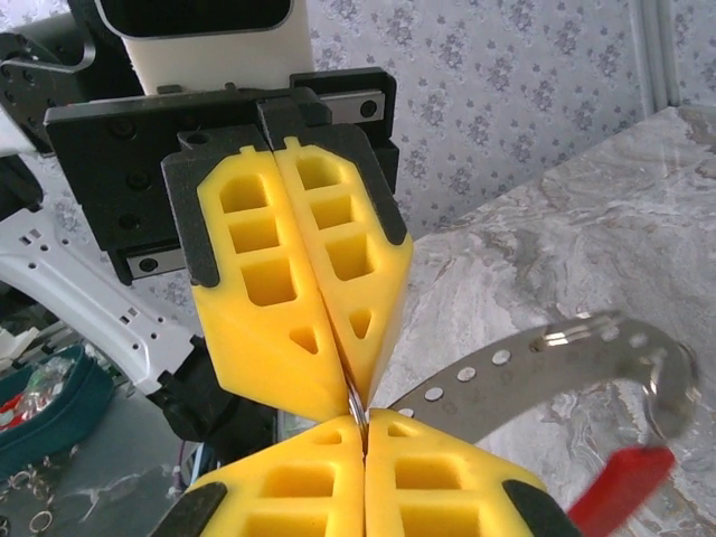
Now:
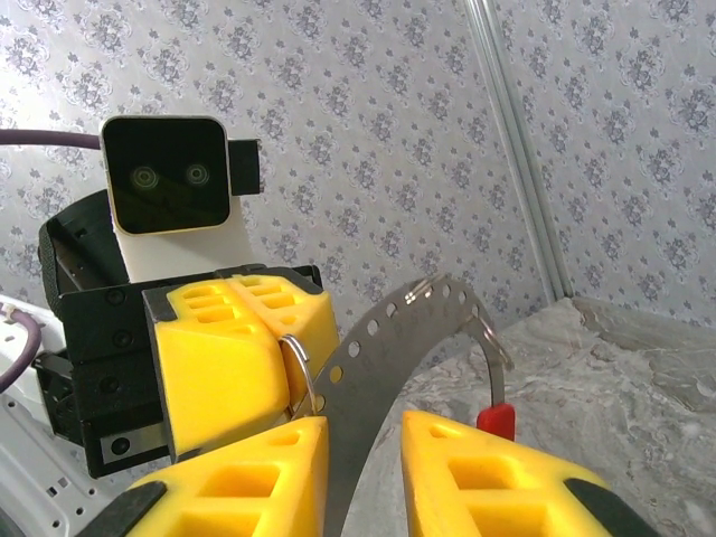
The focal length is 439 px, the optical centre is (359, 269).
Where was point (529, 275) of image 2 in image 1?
[625, 82]
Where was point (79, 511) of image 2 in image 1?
[154, 336]
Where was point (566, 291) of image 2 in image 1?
[671, 99]
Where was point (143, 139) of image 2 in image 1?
moved
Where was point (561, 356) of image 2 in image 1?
[655, 176]
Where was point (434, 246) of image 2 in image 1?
[506, 51]
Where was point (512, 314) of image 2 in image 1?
[597, 133]
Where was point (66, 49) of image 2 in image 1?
out of view
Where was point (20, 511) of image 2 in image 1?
[99, 337]
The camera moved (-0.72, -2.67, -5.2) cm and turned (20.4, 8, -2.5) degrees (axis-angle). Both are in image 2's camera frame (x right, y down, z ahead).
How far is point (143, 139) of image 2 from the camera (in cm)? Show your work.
Same point in image 1: it moved, so can't triangulate
Depth by eye: about 15.2 cm
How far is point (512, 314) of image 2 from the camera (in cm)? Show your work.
Same point in image 1: (597, 133)
Lens distortion: small
With the camera's turn undone = (597, 133) rotated by (-20.4, -8, 2.5) degrees = (517, 305)
Parallax in y = 305 - 314 = -9 px, too small to triangulate
Depth by eye: about 88.3 cm
